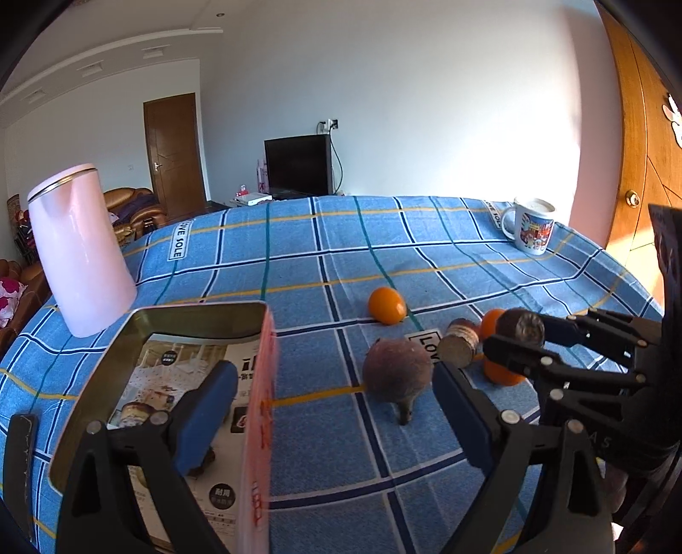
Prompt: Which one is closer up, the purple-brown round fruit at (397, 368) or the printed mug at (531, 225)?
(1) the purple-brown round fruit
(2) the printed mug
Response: (1)

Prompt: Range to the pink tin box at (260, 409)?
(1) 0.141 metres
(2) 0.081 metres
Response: (1)

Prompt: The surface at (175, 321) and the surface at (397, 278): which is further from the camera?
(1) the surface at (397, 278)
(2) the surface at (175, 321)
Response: (1)

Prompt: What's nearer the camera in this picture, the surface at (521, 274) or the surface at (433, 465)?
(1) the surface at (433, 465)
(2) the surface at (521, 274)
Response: (1)

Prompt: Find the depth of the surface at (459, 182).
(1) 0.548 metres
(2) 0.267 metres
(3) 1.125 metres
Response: (3)

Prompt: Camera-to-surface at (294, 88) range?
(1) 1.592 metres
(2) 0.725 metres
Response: (1)

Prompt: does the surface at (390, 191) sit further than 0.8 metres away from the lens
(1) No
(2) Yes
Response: (2)

